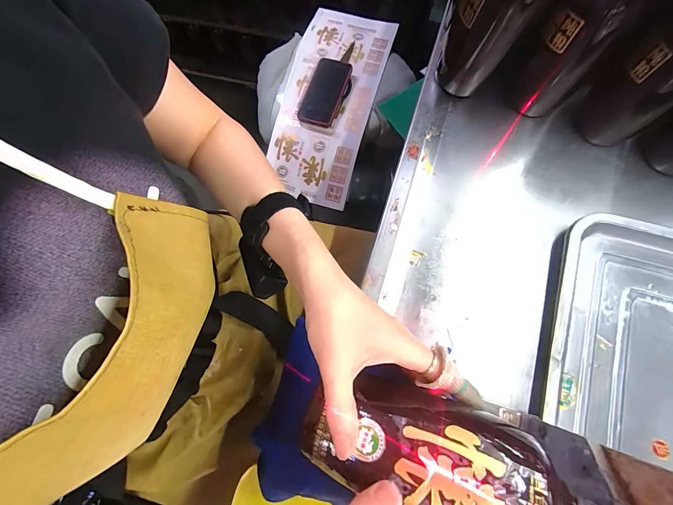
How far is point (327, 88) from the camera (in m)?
0.723
